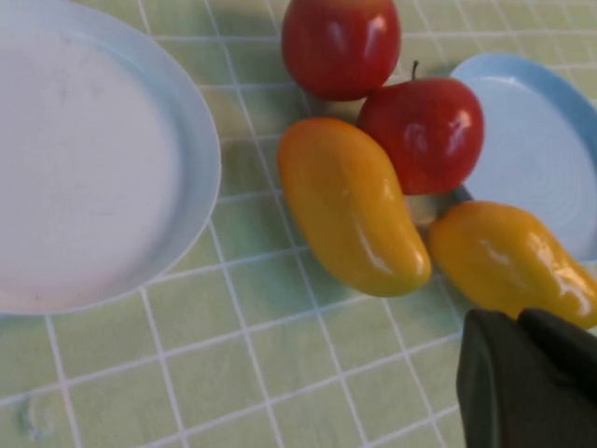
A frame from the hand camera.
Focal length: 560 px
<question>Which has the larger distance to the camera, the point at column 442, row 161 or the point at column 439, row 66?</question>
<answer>the point at column 439, row 66</answer>
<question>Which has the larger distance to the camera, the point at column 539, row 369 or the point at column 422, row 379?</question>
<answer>the point at column 422, row 379</answer>
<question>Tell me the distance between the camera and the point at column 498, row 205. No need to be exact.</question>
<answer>around 0.36 metres</answer>
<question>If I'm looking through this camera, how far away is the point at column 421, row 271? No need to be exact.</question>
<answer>around 0.31 metres</answer>
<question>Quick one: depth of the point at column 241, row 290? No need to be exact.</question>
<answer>around 0.32 metres</answer>
